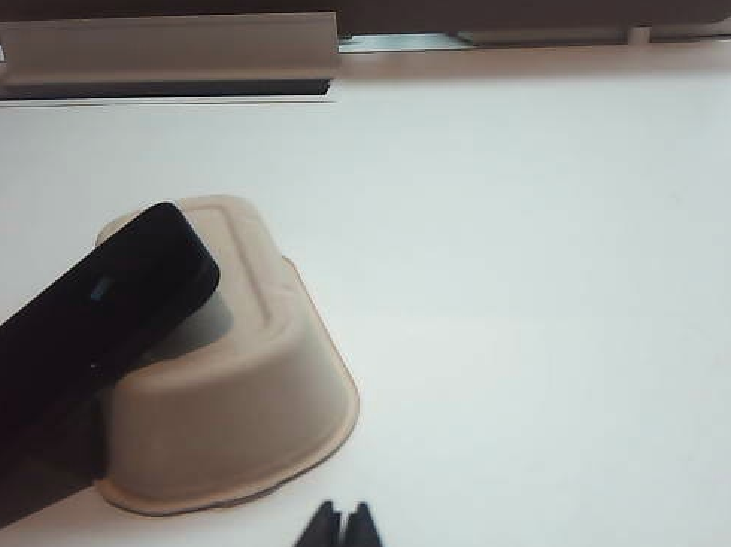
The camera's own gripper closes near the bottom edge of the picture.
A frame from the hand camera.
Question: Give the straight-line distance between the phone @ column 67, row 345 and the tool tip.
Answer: 21.7 cm, roughly.

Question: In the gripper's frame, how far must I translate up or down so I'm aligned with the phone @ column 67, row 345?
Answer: The up/down move of the end effector in its own frame that lines it up with the phone @ column 67, row 345 is 8.7 cm down.

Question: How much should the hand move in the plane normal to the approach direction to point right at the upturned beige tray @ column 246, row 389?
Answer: You'd move 5.7 cm to the left and 9.7 cm down.

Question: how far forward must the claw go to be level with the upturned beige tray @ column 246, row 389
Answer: Looks like 13.7 cm.

